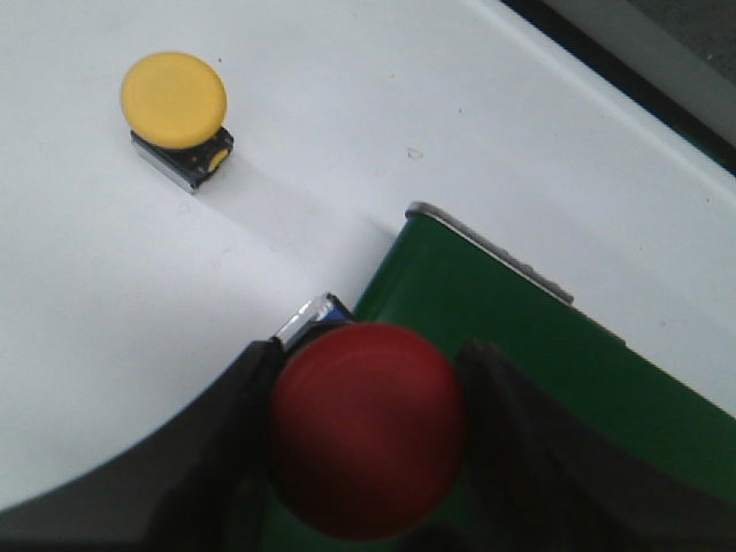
Estimate depth: the spot at pixel (x=595, y=186).
Options: 62.0 inches | 28.9 inches | 13.5 inches
-> 13.5 inches
Which has more distance from the camera: the spot at pixel (x=570, y=152) or the spot at pixel (x=206, y=114)?
Options: the spot at pixel (x=206, y=114) | the spot at pixel (x=570, y=152)
-> the spot at pixel (x=570, y=152)
Does the spot at pixel (x=504, y=324) appear closer to the camera than the spot at pixel (x=368, y=438) in this picture?
Options: No | Yes
-> No
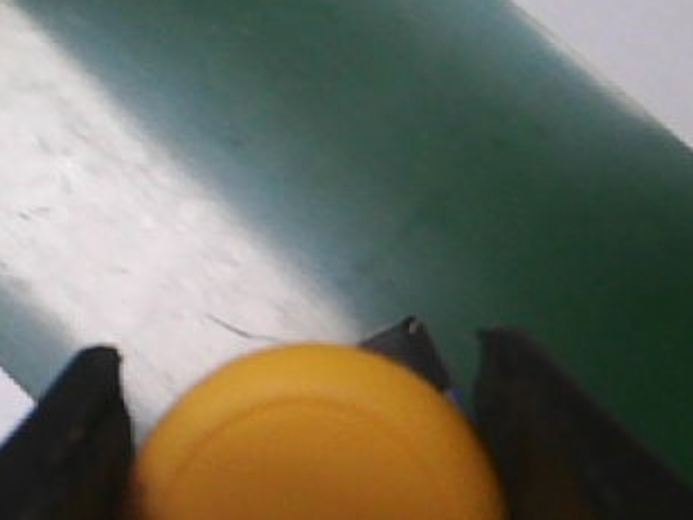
Estimate depth: the spot at pixel (x=644, y=298).
Options: 10.4 inches | 17.0 inches | 46.0 inches | 28.0 inches
-> 10.4 inches
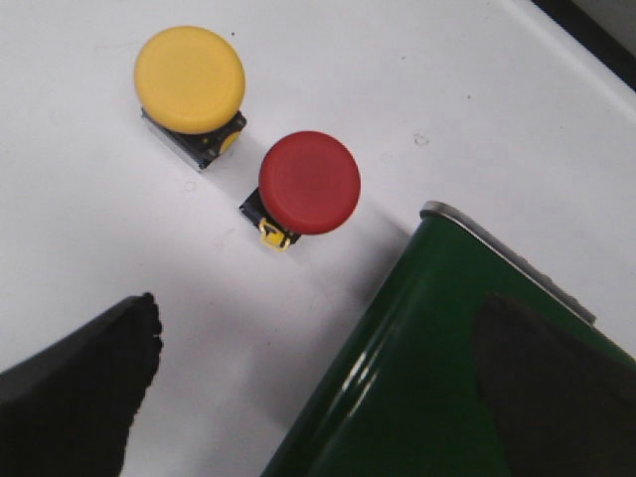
Estimate depth: the spot at pixel (x=418, y=439).
Options: 7.1 inches | 4.9 inches | 10.4 inches | 3.3 inches
-> 7.1 inches
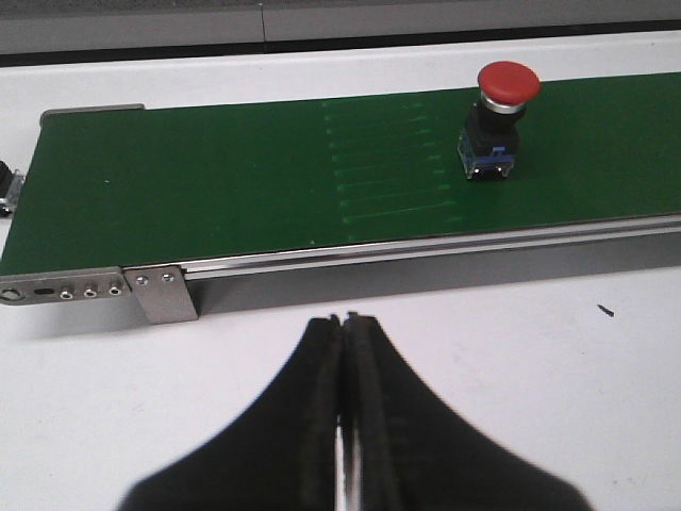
Estimate depth: the spot at pixel (x=289, y=210).
Options: 30.7 inches | 9.3 inches | 13.8 inches | 20.6 inches
-> 13.8 inches
